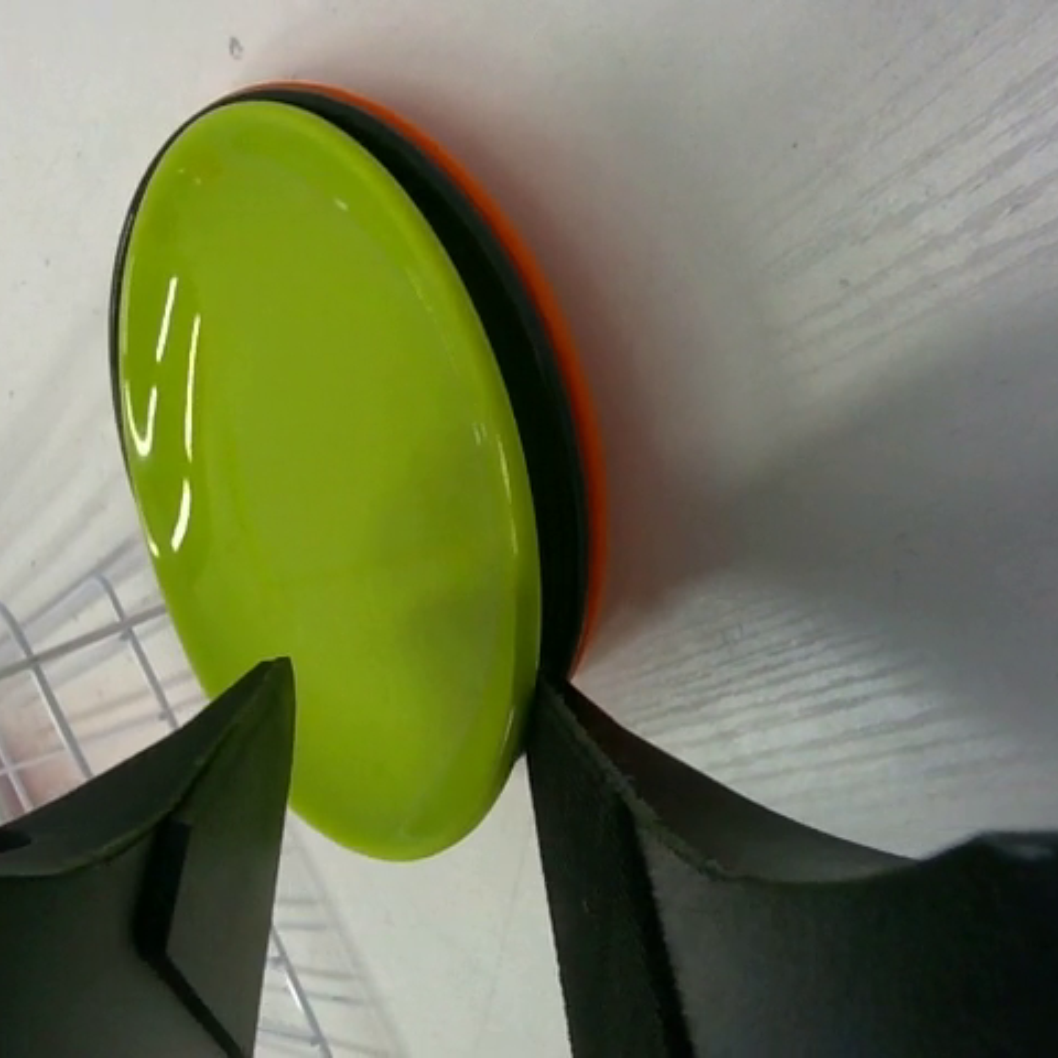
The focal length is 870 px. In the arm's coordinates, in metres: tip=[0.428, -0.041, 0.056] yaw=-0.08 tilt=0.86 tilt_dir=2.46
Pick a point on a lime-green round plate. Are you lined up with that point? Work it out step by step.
Lime-green round plate: pixel (322, 452)
Spot straight below the gripper: (482, 604)
Offset right in the picture ≈ -0.051 m
Offset up in the picture ≈ 0.017 m
Picture right, in the arm's axes = (cos(yaw), sin(yaw)) = (cos(-0.08), sin(-0.08)) = (0.997, -0.080)
Picture up, in the arm's axes = (-sin(yaw), cos(yaw)) = (0.080, 0.997)
Move = offset right × picture right + offset up × picture up = -0.051 × (0.997, -0.080) + 0.017 × (0.080, 0.997) = (-0.049, 0.021) m
New position = tip + move = (0.428, -0.041) + (-0.049, 0.021) = (0.379, -0.020) m
Distance to move = √((-0.049)² + 0.021²) = 0.053 m
Lined up (within 0.02 m)? 0.053 ≥ 0.02, so no
